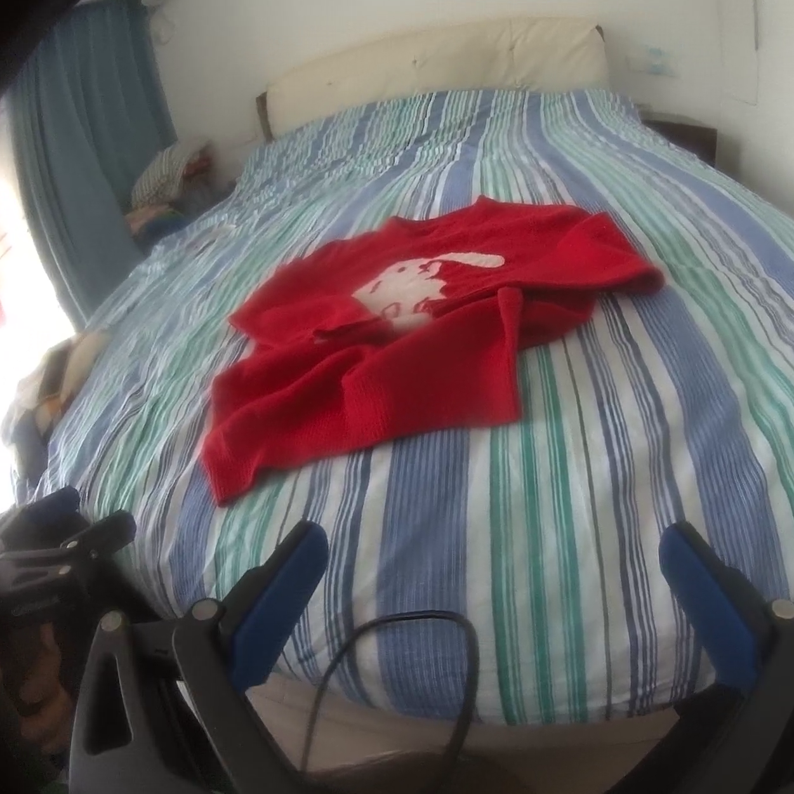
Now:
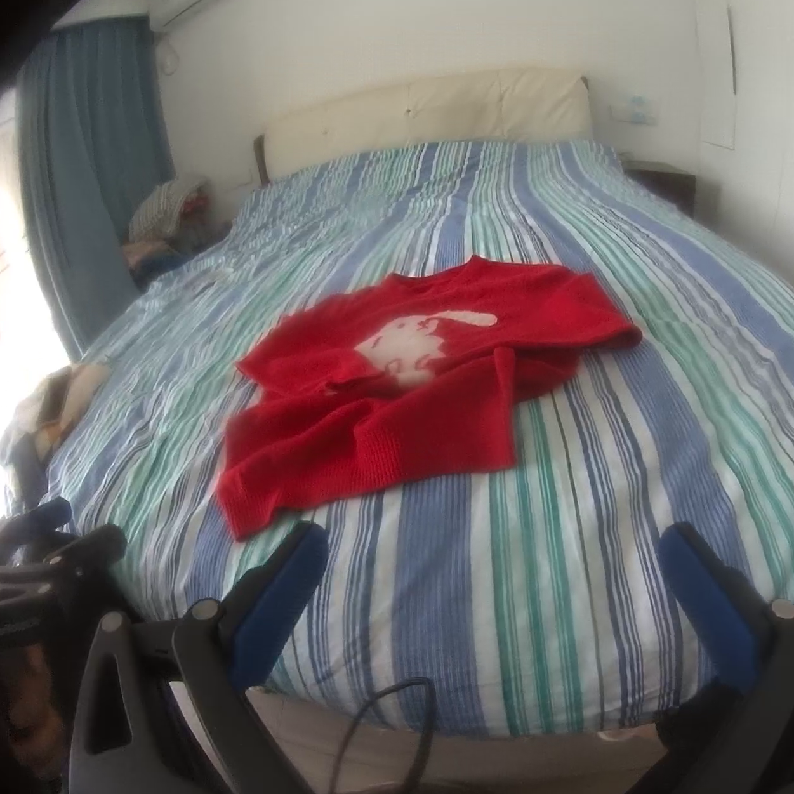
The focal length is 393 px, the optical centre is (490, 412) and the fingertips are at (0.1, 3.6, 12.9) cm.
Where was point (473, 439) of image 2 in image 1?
[472, 389]
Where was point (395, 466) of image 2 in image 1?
[385, 419]
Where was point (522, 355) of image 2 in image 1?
[530, 296]
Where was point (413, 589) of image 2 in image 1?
[401, 560]
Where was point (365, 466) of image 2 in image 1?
[353, 420]
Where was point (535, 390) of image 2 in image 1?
[544, 336]
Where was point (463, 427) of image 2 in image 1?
[461, 376]
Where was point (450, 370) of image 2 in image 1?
[450, 312]
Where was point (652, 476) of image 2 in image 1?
[675, 436]
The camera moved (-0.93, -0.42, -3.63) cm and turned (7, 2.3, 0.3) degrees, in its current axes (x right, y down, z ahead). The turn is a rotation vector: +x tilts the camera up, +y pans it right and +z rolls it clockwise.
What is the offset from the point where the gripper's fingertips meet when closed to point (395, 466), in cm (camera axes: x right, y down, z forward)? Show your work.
Same point in image 1: (385, 419)
Lens distortion: small
With the camera's turn undone = (385, 419) rotated by (-7, -2.3, -0.3) degrees = (367, 468)
Disparity in x = 367 − 395 = -28 px
Pixels from centre = 367 − 490 = -123 px
Depth = (focal length × move right − pixels from centre × move ahead) / disparity = (393 × (-0.93) − (-123) × (-3.63)) / (-28) = (-365.49 − 446.49) / (-28) = -811.98 / (-28) = 29.0 cm
Right of the camera ≈ -7.2 cm
Down from the camera ≈ 4.1 cm
Offset = (right, down, depth) − fingertips = (-7.2, 4.1, 29.0) − (0.1, 3.6, 12.9) = (-7.3, 0.5, 16.1) cm
Between the fingers? no
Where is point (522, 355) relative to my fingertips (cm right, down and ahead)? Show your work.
Same point in image 1: (530, 296)
Lens distortion: small
With the camera's turn undone = (530, 296) rotated by (-7, -2.3, -0.3) degrees = (513, 347)
Disparity in x = 513 − 522 = -9 px, too small to triangulate
Estimated depth ≈ 36.2 cm
Right of the camera = (x − centre x) × depth / focal length = (522 − 490) × 36.2 / 393 = 2.9 cm
Down from the camera = (y − centre y) × depth / focal length = (355 − 412) × 36.2 / 393 = -5.3 cm
Offset = (right, down, depth) − fingertips = (2.9, -5.3, 36.2) − (0.1, 3.6, 12.9) = (2.8, -8.9, 23.3) cm
Between the fingers? no
